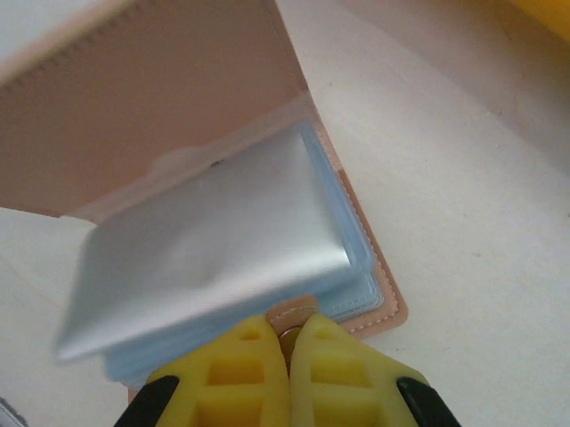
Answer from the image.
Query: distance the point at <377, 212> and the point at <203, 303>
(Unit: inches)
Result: 2.9 in
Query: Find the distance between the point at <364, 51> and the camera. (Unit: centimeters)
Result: 13.2 cm
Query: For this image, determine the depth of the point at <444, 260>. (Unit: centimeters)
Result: 12.7 cm
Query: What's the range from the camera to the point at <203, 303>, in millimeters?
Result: 92 mm
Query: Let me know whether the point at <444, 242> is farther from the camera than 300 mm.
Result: nope
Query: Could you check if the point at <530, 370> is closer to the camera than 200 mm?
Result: yep
